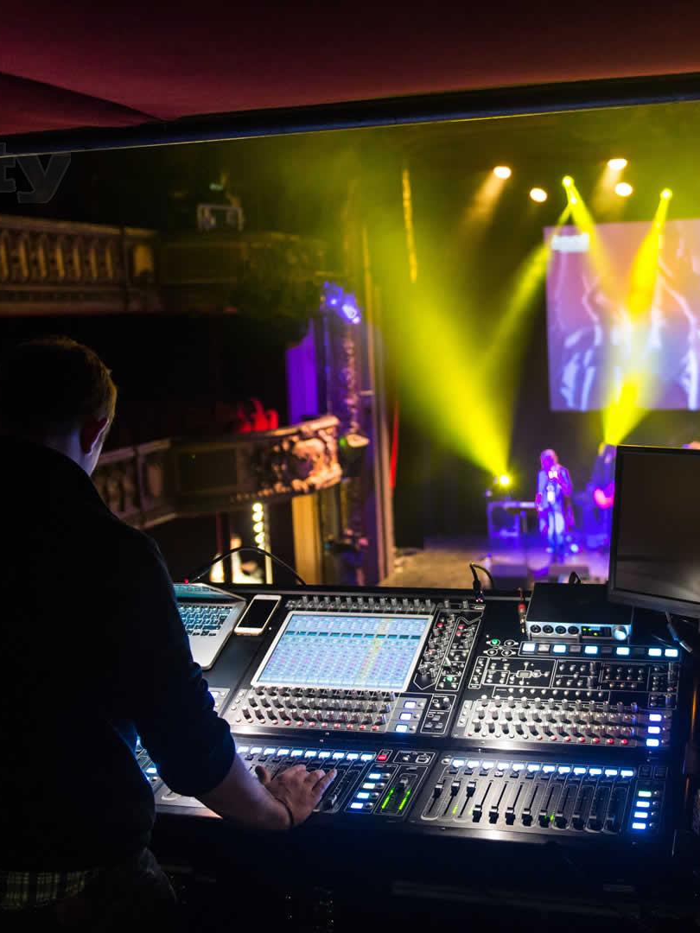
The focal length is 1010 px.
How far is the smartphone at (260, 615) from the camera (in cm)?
265.6
